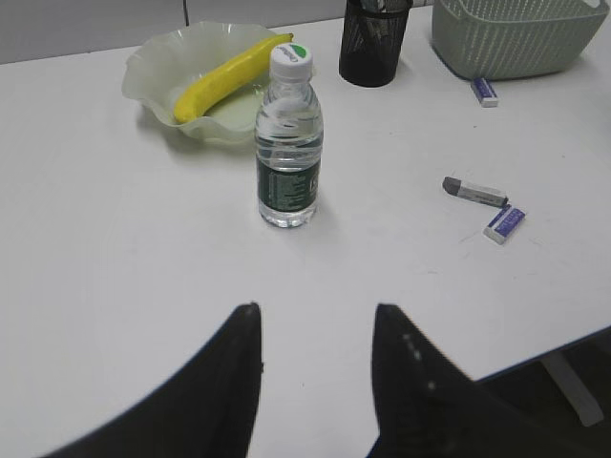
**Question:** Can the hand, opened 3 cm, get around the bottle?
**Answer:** No.

